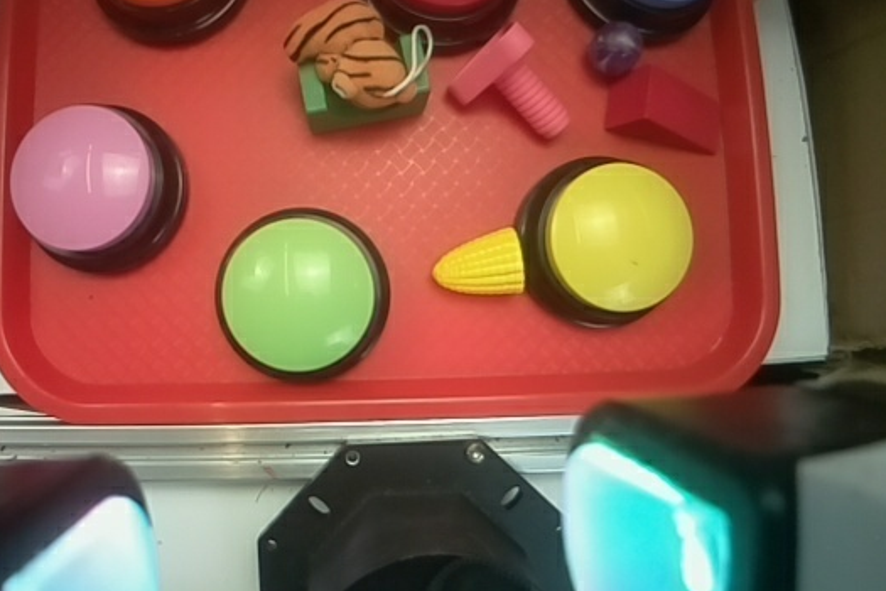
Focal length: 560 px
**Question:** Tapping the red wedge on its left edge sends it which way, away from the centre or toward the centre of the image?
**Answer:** away from the centre

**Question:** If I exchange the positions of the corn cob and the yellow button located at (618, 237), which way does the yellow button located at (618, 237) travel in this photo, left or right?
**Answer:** left

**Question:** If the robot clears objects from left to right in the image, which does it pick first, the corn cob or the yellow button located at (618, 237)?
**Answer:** the corn cob

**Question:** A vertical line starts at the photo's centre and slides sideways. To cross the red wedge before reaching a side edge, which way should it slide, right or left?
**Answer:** right

